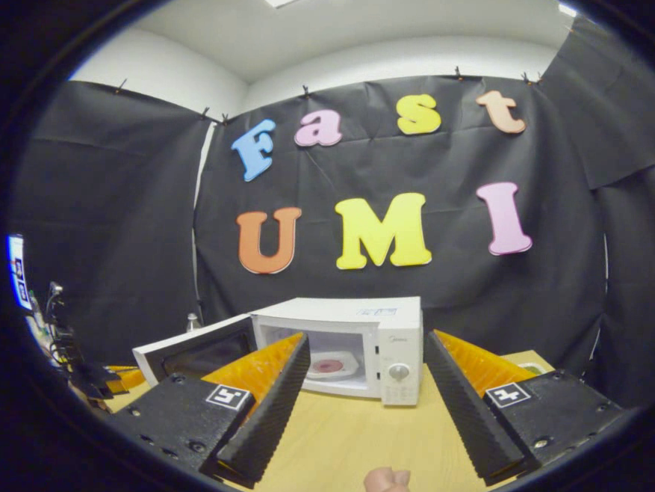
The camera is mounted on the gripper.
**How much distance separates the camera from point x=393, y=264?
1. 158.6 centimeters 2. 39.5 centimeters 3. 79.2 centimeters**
3. 79.2 centimeters

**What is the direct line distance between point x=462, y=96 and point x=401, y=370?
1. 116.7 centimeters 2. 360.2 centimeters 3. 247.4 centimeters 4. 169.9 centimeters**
1. 116.7 centimeters

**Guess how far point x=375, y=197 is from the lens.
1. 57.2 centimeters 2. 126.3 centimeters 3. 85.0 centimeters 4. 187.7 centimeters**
3. 85.0 centimeters

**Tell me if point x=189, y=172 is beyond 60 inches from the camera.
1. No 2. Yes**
1. No

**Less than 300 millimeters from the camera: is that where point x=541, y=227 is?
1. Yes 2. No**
2. No

